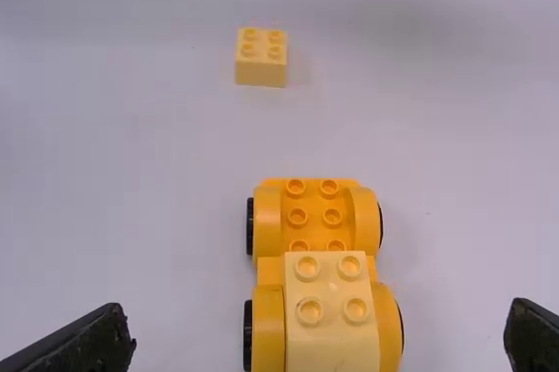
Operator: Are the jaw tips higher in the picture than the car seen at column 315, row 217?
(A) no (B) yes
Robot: (A)
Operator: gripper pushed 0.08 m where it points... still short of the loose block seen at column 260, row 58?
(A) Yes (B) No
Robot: (A)
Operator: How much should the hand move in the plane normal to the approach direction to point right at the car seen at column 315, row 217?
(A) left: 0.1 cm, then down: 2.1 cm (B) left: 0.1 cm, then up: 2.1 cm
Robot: (A)
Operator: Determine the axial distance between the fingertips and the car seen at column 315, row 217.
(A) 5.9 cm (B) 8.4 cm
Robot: (B)
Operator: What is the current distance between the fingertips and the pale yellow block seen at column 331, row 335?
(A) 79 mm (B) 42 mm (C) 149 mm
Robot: (B)
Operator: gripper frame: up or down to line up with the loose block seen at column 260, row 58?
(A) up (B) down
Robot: (A)
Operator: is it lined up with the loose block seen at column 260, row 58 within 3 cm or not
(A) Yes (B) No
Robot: (B)
